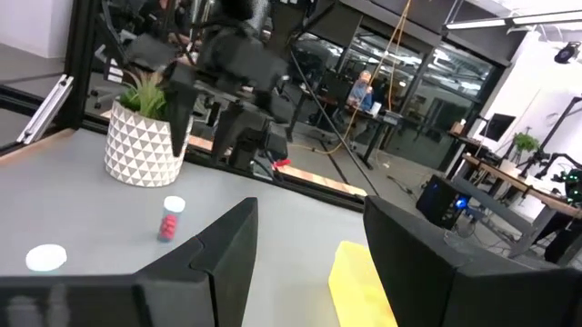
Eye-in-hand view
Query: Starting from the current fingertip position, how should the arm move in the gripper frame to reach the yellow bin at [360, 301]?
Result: right 7.4 cm, then down 22.2 cm, then forward 17.3 cm
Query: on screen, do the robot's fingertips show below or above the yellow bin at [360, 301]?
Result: above
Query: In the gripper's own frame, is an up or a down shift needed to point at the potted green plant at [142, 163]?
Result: down
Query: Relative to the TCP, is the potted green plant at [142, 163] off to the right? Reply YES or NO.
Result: NO
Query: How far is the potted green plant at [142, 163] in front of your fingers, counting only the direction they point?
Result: approx. 35.4 cm
